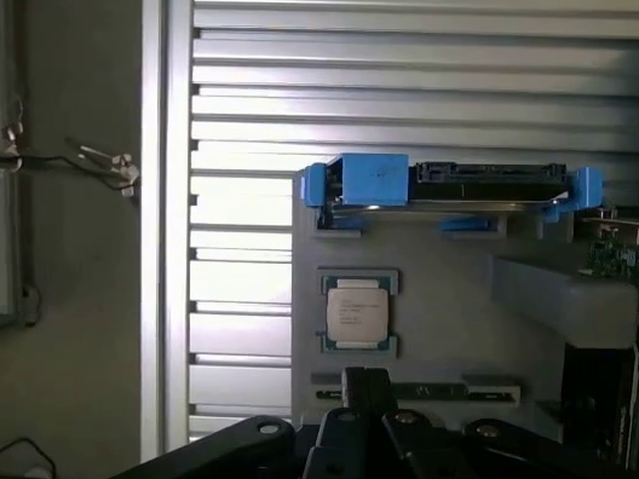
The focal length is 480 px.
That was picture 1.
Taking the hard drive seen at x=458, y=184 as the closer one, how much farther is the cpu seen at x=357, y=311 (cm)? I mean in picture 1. It's 13.9 centimetres farther away.
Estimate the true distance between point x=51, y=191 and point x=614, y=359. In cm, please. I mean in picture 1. Somewhere around 125.8 centimetres.
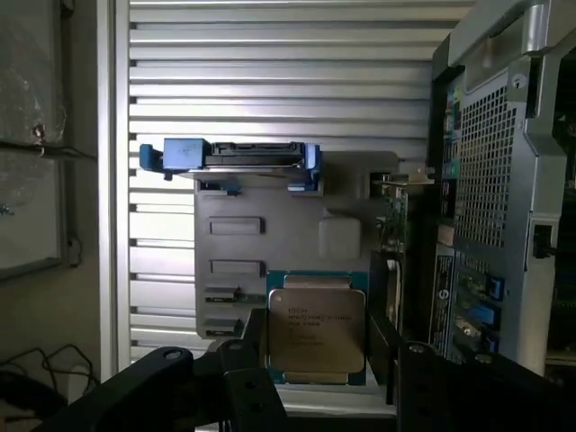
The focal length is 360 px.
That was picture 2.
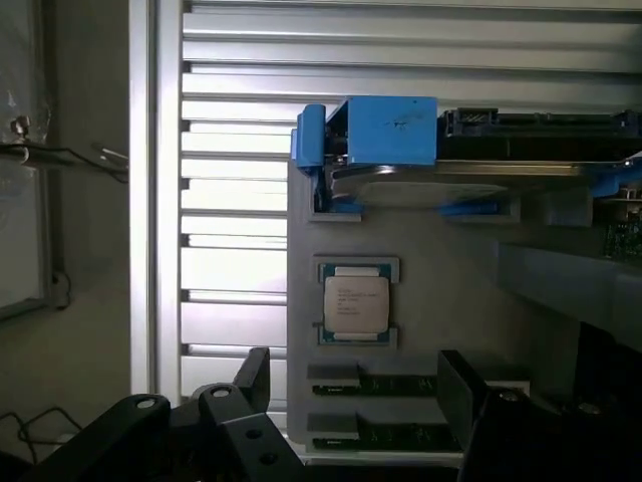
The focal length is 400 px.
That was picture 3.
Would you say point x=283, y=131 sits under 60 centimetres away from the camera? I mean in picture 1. yes
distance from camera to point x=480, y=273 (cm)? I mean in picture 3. Estimated at 27.0 centimetres.
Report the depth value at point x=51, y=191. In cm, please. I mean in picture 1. Maybe 118.9 centimetres.
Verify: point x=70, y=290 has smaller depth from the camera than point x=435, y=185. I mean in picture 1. no
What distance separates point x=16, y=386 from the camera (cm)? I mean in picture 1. Roughly 122.1 centimetres.
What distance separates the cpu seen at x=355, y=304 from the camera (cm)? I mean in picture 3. 26.0 centimetres from the camera.
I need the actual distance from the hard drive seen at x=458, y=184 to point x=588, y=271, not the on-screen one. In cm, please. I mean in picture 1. That's roughly 17.9 centimetres.
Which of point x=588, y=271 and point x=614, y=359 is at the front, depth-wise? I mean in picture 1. The nearer one is point x=614, y=359.
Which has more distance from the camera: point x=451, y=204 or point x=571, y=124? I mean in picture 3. Point x=451, y=204 lies farther out.
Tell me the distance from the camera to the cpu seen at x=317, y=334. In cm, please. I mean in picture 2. Looks like 14.7 centimetres.
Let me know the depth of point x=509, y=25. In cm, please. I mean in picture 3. I'd estimate 26.5 centimetres.
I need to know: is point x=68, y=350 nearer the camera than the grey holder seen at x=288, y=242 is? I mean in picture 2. no
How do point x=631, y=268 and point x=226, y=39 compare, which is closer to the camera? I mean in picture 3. Point x=631, y=268 is the nearer one.
